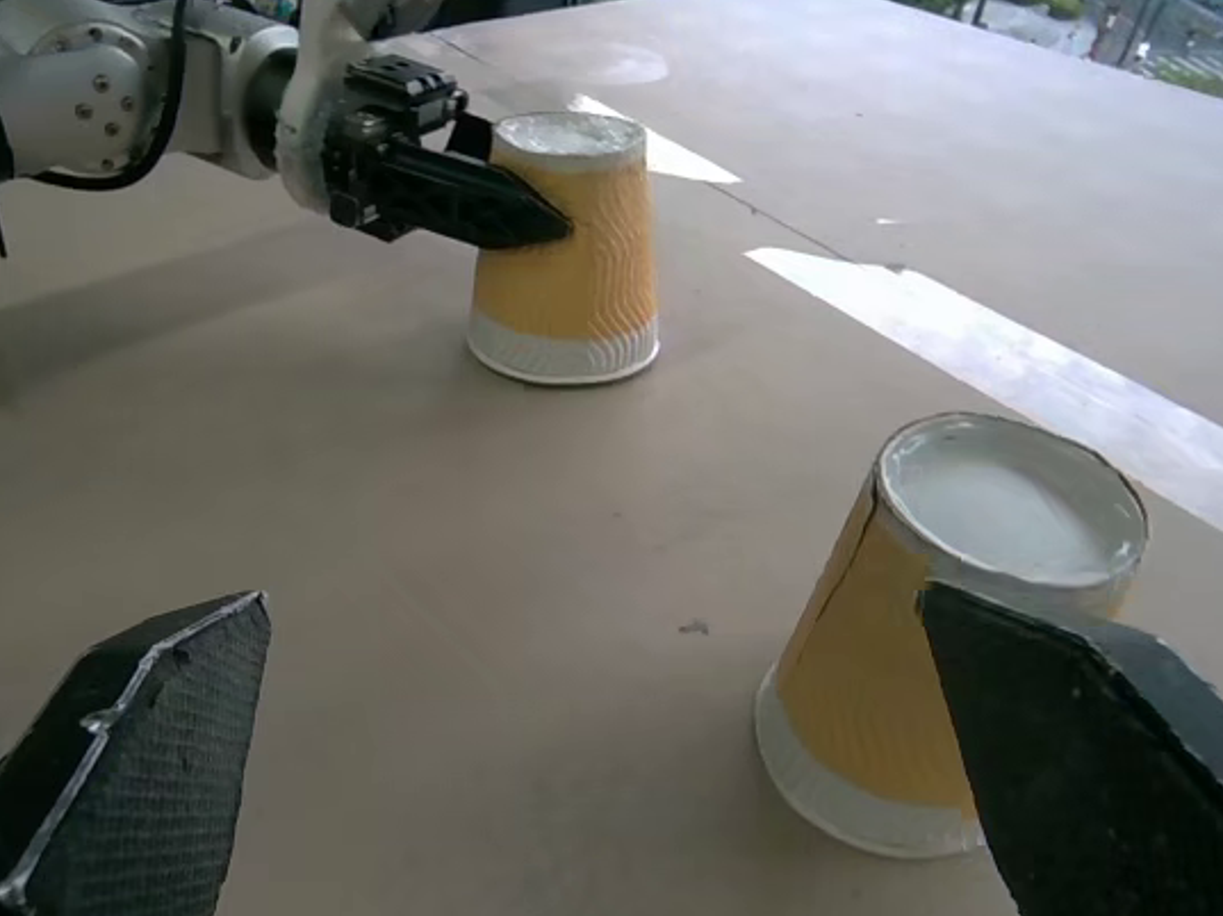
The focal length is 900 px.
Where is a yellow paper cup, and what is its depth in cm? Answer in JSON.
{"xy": [987, 504], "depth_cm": 17.6}
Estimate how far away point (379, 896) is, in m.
0.205
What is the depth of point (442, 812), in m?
0.220
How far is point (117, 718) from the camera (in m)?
0.068
